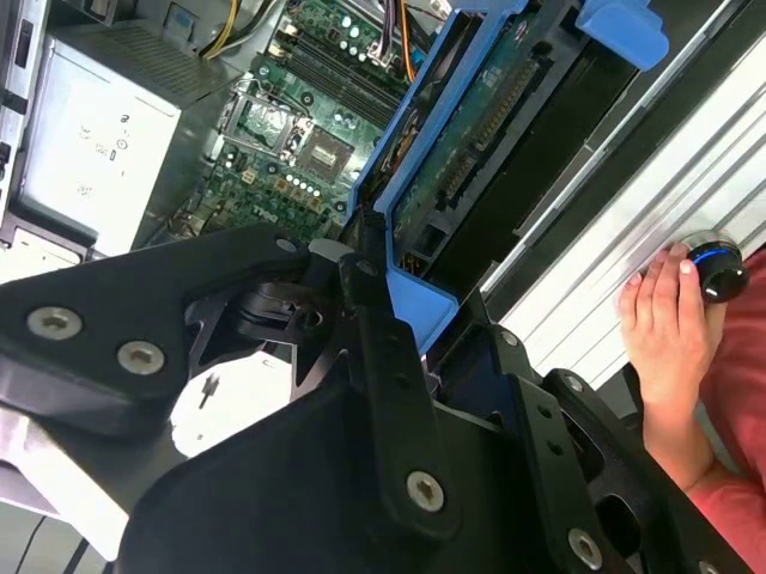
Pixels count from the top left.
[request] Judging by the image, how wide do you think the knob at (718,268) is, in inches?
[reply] 1.8
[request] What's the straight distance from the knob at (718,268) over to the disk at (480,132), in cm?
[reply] 47.4
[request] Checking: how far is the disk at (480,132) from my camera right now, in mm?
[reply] 117
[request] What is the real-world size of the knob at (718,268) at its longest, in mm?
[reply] 75
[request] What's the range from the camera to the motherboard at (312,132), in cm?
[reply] 43.4
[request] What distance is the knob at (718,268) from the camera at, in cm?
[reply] 47.1
